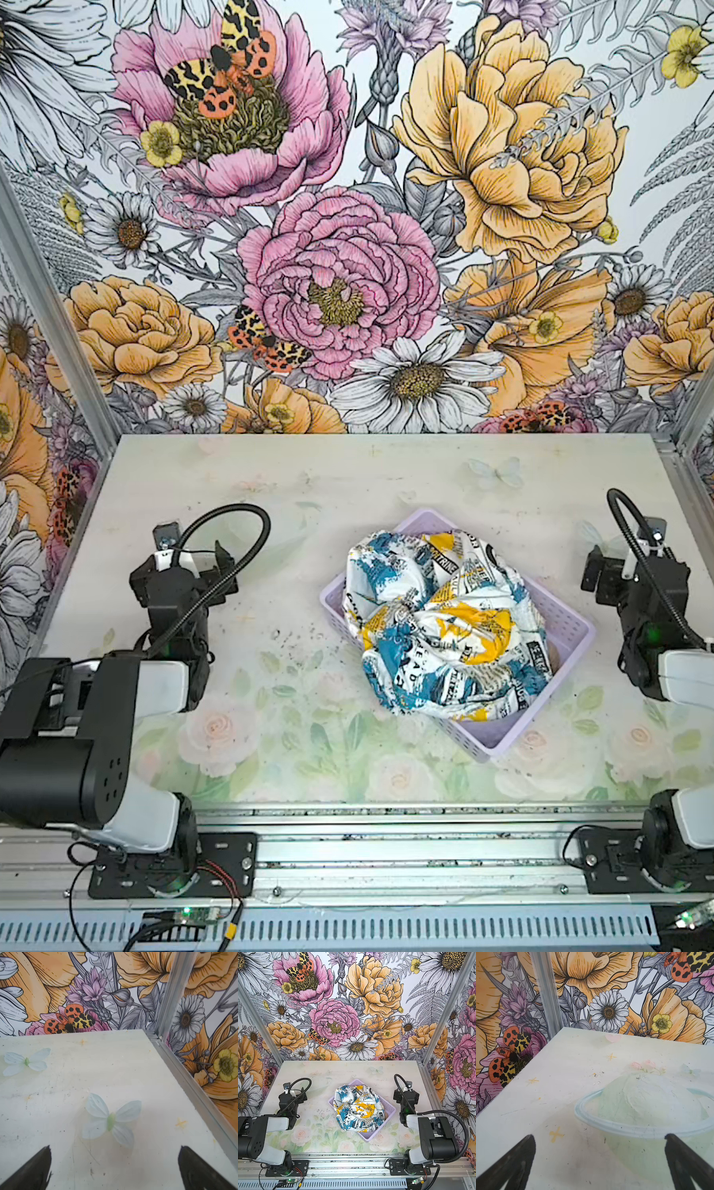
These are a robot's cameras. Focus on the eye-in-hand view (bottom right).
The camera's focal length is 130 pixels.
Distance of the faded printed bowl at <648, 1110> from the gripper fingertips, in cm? 17.6 cm
